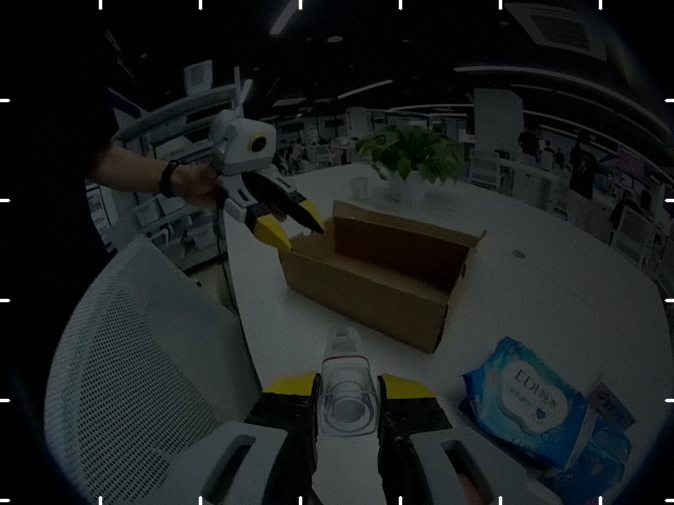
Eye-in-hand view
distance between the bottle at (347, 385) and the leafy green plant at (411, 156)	711 mm
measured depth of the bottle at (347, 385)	94 mm
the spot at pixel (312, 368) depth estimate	268 mm
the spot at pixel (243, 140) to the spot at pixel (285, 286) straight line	288 mm
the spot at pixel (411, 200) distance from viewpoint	758 mm
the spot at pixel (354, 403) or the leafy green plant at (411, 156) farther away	the leafy green plant at (411, 156)
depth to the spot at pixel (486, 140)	3937 mm
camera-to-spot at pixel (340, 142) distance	5313 mm
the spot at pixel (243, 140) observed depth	202 mm
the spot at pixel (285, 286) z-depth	426 mm
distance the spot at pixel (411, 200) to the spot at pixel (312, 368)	680 mm
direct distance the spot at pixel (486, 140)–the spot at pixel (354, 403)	6016 mm
